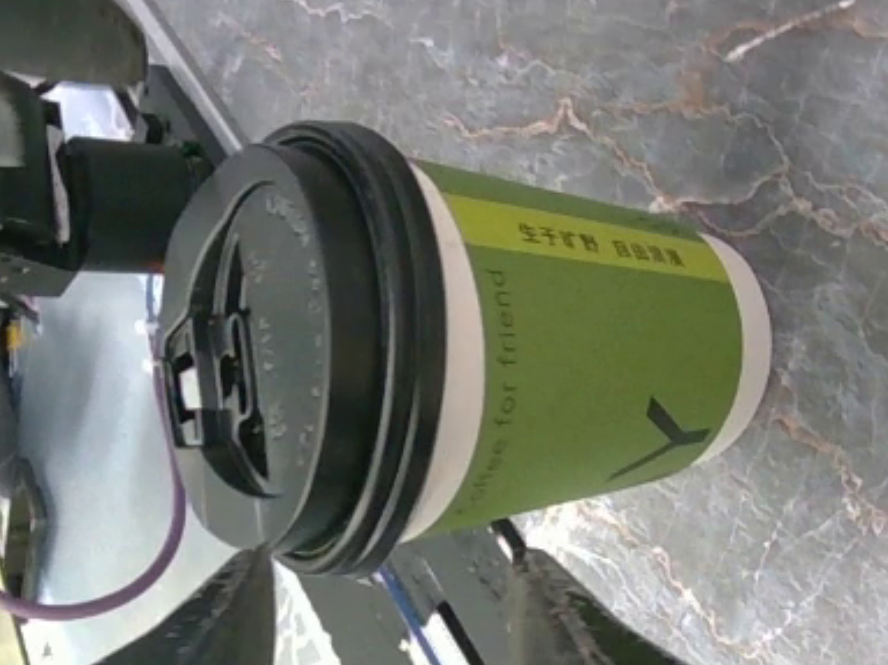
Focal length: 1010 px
**Question:** Grasp planning: width of the cup at pixel 464,346? Answer in meters. Return JSON.
**Answer:** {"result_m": 0.071}

**Question:** Along whichever side is longest, how long is the cup at pixel 464,346? Answer in meters. Return JSON.
**Answer:** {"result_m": 0.126}

